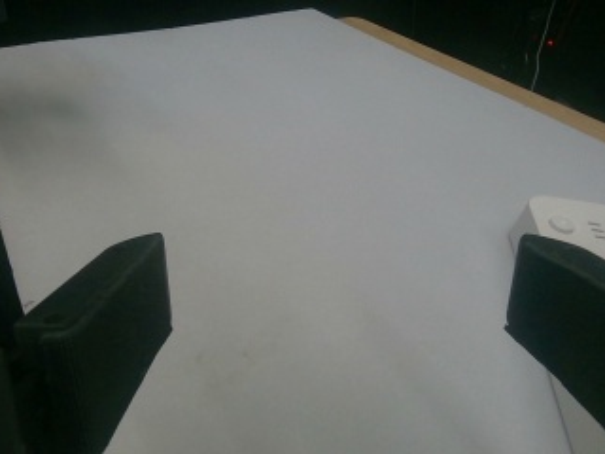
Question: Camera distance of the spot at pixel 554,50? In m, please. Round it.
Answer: The depth is 1.66 meters.

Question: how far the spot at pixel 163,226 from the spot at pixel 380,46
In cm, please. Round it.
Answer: Estimated: 45 centimeters.

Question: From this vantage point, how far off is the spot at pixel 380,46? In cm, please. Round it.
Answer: Roughly 58 centimeters from the viewpoint.

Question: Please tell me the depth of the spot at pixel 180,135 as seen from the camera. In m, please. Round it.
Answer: 0.36 meters or so.

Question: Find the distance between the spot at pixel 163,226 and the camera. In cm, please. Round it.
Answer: About 27 centimeters.

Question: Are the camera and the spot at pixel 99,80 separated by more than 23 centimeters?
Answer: yep

